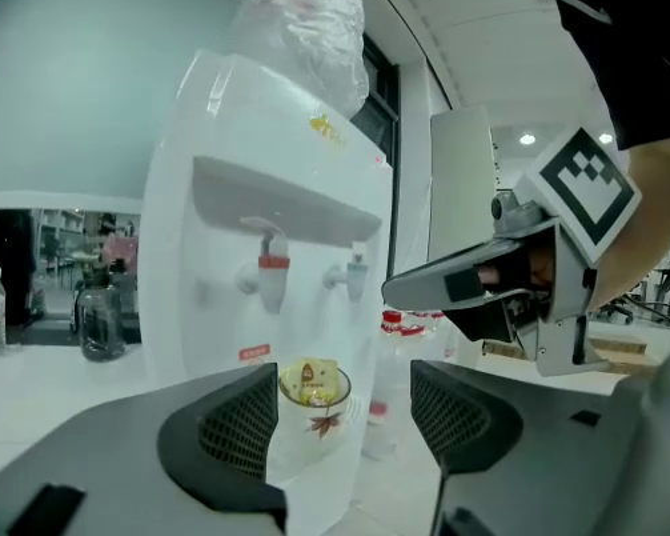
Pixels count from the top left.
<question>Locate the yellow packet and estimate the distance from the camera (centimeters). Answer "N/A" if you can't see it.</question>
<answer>x=313, y=383, 19.6 centimetres</answer>
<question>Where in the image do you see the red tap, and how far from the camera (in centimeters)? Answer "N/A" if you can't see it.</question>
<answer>x=272, y=278, 15.9 centimetres</answer>
